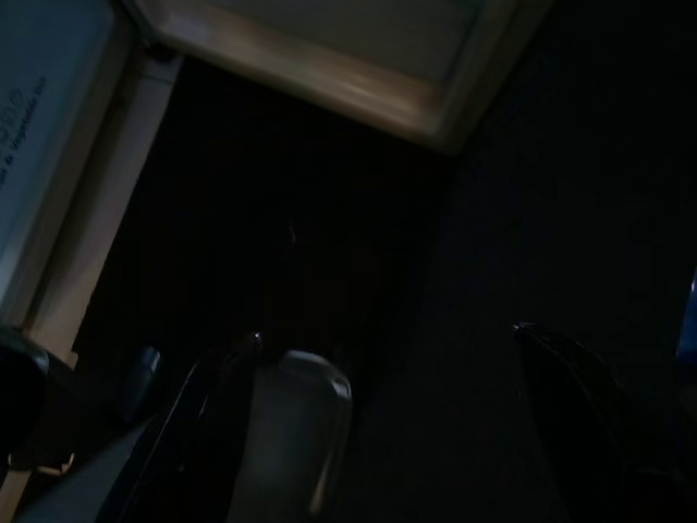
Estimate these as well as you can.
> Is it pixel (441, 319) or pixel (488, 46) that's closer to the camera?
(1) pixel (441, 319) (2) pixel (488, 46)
2
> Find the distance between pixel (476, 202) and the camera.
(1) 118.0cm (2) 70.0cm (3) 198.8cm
2
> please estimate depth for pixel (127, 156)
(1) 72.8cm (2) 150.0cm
1
